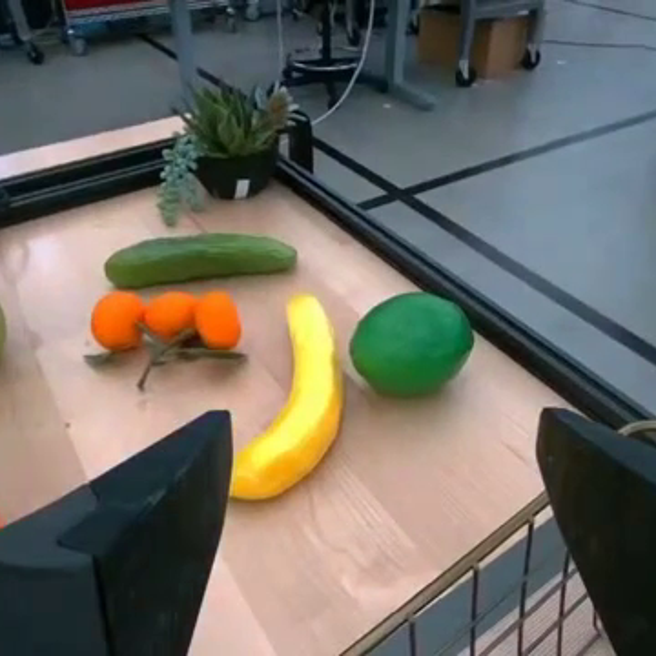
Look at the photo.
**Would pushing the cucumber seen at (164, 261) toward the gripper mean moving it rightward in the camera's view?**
Yes.

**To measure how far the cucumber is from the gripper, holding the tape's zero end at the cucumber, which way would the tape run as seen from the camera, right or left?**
Right.

